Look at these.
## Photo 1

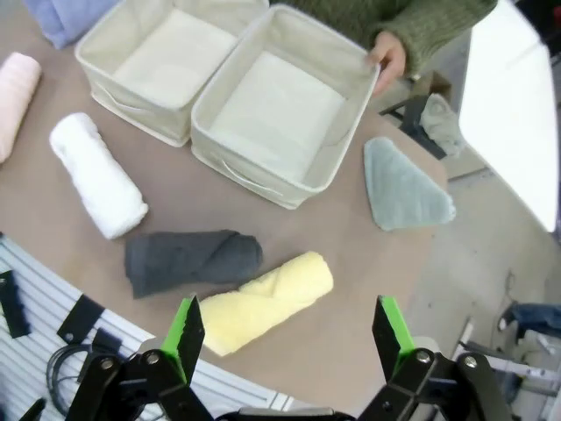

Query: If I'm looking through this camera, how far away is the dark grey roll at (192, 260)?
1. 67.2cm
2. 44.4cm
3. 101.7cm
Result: 2
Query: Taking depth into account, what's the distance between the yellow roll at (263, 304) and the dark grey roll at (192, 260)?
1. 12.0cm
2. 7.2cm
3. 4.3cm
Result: 1
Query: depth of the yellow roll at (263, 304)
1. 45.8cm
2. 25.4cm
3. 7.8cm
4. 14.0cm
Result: 1
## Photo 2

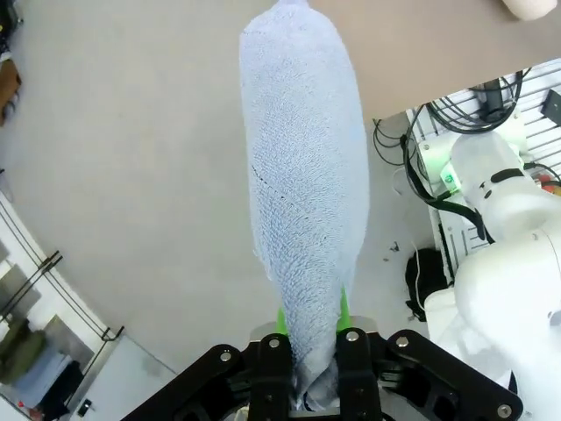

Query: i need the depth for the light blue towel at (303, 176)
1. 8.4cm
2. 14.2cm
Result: 2
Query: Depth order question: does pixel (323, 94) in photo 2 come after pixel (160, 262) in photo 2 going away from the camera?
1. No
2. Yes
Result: 1
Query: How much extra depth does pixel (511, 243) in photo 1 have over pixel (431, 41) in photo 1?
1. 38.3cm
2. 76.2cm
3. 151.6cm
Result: 3
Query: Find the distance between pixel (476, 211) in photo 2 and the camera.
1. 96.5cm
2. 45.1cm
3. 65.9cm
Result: 2
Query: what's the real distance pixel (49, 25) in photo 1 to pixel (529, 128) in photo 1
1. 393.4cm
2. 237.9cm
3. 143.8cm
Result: 3
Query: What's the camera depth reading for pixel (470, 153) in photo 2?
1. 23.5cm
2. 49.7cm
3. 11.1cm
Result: 2
